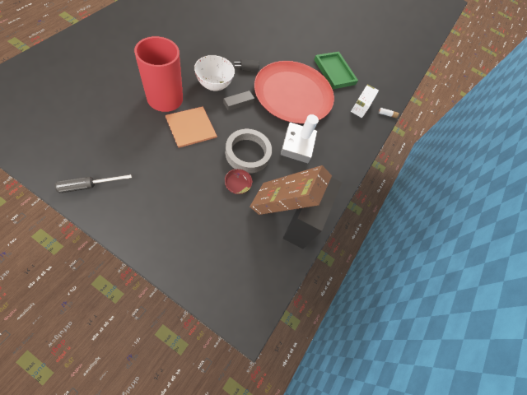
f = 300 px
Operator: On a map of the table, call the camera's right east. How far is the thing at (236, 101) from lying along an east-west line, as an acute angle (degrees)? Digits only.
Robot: 30
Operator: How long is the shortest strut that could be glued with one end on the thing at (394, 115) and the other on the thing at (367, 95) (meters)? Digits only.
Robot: 0.028
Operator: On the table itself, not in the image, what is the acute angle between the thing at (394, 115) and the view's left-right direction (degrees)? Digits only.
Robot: 11
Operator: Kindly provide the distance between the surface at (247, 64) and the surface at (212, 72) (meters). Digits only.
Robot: 0.094
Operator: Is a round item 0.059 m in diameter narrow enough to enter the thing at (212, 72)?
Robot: yes
